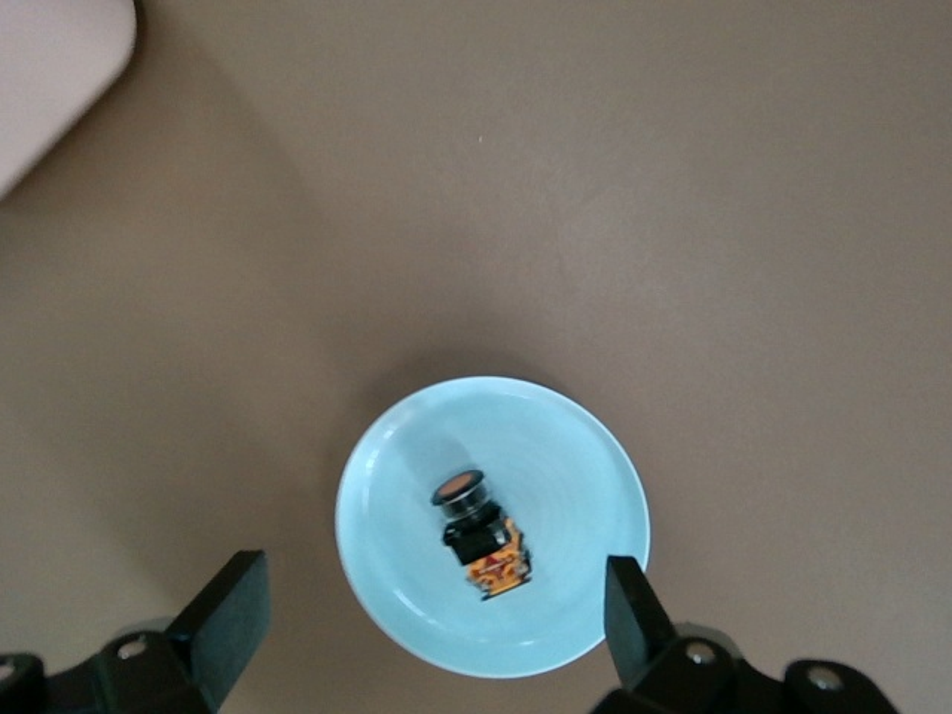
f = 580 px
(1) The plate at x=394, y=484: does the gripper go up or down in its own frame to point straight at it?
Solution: down
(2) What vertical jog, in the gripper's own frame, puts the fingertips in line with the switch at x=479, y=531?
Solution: down: 2.2 in
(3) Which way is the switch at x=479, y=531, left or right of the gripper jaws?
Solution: right
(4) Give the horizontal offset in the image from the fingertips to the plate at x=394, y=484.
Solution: left: 1.5 in
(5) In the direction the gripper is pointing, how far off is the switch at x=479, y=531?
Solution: around 6.1 in
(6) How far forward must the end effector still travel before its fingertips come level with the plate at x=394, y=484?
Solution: around 7.0 in
